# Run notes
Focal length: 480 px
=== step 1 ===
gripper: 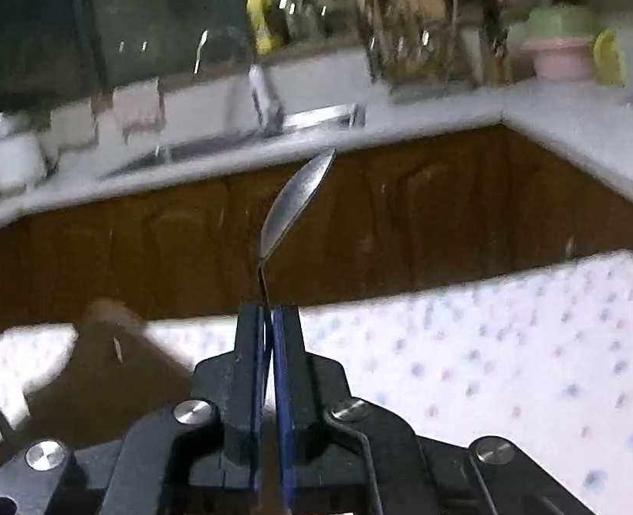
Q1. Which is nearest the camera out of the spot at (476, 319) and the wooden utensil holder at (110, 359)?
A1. The wooden utensil holder at (110, 359)

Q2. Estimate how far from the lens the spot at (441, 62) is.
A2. 1.33 m

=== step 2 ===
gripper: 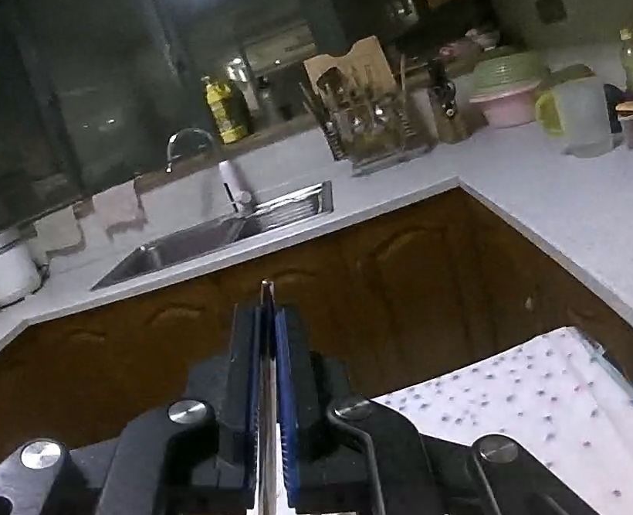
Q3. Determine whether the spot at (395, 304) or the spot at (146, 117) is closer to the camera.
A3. The spot at (395, 304)

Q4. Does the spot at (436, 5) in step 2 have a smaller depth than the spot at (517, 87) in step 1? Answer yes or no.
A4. No

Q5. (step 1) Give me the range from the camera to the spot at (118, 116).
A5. 1.67 m

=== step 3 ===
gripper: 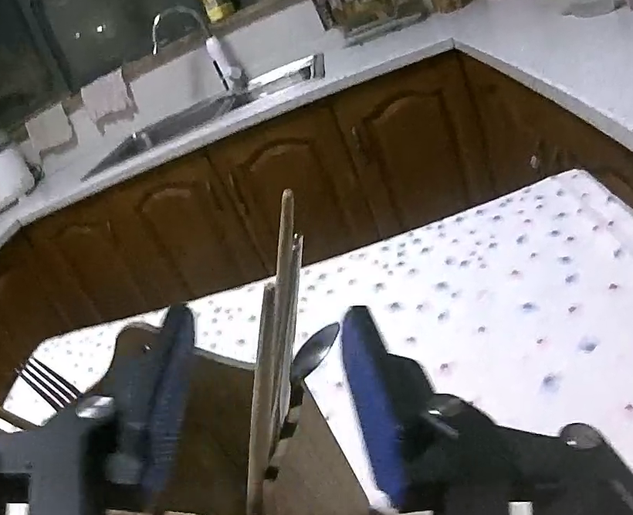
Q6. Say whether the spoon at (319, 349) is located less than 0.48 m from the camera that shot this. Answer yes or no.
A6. Yes

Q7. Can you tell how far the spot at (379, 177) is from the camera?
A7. 1.25 m

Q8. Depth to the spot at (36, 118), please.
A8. 1.67 m

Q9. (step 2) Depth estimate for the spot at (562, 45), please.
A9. 1.27 m

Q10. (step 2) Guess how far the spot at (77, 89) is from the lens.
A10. 1.81 m

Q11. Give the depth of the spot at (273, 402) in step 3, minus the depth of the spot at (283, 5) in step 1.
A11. -1.34 m

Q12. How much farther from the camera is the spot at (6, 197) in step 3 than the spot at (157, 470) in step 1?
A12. 1.45 m

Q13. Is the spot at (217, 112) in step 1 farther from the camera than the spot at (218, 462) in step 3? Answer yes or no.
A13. Yes

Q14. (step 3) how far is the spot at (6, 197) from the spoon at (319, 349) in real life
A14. 1.76 m

